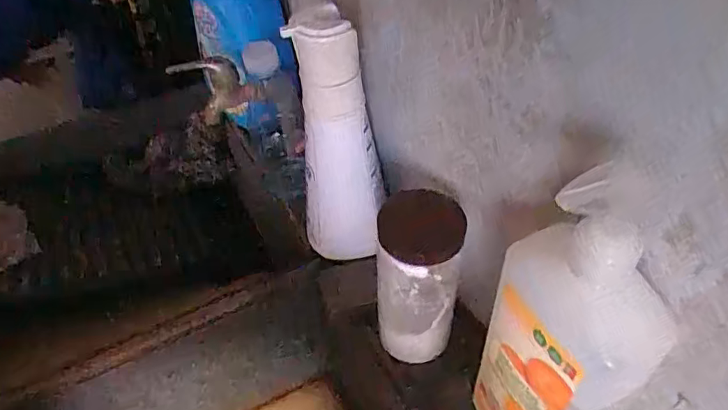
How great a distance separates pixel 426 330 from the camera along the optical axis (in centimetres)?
42.6

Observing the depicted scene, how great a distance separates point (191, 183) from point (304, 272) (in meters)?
0.32

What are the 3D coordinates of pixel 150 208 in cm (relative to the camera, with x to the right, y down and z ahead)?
(-31.5, 0.5, 79.5)

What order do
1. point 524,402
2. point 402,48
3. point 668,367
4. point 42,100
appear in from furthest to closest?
1. point 42,100
2. point 402,48
3. point 524,402
4. point 668,367

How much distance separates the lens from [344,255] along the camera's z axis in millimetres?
525

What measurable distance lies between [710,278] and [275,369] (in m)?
0.42

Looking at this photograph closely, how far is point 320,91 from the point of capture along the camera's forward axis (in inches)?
16.49

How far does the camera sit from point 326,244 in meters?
0.52

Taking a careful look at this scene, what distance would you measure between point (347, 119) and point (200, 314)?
23.4cm

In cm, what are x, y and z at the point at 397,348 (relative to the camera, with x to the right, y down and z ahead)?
(2.8, 12.0, 45.0)

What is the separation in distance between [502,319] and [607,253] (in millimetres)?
95

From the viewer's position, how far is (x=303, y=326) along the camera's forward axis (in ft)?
1.75

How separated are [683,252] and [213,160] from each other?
613 millimetres

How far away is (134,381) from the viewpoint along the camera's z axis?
0.50m

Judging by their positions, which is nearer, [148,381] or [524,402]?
[524,402]

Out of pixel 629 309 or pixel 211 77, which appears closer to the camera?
pixel 629 309

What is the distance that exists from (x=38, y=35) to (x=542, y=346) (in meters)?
0.66

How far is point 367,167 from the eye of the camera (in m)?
0.48

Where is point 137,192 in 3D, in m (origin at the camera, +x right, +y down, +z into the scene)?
(-0.327, -0.018, 0.775)

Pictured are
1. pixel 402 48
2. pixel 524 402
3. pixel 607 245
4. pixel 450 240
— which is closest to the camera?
pixel 607 245

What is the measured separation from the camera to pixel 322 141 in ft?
1.49

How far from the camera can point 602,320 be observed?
275 mm

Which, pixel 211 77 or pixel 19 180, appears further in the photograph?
pixel 19 180
